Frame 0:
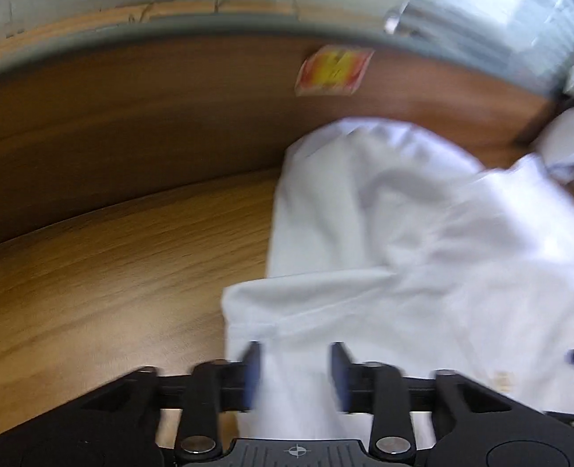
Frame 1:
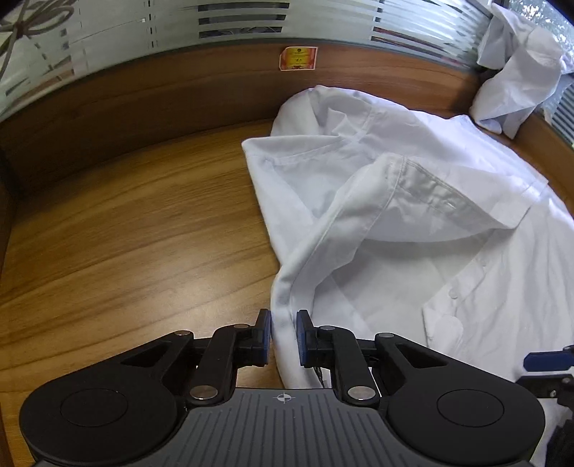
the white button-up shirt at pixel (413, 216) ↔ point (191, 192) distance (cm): 22.2
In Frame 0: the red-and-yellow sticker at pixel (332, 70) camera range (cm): 24.9
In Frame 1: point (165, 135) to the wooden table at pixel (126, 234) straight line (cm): 17.2
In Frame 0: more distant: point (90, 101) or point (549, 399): point (549, 399)
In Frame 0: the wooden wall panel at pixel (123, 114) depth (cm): 19.5
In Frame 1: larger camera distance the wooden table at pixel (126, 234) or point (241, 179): point (241, 179)
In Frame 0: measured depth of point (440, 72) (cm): 29.7
